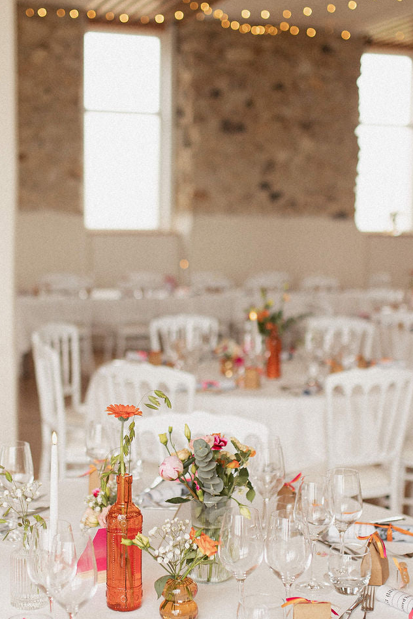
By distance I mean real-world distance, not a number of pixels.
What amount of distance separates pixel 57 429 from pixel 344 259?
8294 millimetres

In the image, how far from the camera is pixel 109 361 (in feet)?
28.8

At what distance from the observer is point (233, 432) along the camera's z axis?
8.75 feet

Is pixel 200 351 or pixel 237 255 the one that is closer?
pixel 200 351

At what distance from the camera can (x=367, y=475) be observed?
365 centimetres

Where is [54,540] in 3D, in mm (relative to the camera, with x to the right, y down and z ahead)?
(-254, 386, 1403)

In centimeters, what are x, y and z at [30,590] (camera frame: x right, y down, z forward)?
(-34, 55, 163)

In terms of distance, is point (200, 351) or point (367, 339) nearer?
point (200, 351)

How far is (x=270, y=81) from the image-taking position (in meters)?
11.2

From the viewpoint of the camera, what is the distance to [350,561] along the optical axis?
5.85 feet

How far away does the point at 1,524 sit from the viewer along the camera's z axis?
1.99 meters

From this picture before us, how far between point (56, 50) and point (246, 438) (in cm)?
874

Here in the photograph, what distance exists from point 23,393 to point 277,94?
5701 millimetres

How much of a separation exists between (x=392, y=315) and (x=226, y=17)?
5558mm

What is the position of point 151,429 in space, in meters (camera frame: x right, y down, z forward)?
(-0.18, 0.39, 2.74)

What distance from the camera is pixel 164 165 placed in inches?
449

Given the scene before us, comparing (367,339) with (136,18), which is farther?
(136,18)

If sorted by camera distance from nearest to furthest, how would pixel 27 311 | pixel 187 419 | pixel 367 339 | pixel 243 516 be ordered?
pixel 243 516 < pixel 187 419 < pixel 367 339 < pixel 27 311

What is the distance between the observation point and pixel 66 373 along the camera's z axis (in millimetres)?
5091

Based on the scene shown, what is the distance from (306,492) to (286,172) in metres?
9.92

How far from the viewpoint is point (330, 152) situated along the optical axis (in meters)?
11.6

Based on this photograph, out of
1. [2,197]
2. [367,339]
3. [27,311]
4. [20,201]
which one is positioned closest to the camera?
[2,197]

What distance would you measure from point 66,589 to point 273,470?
864mm
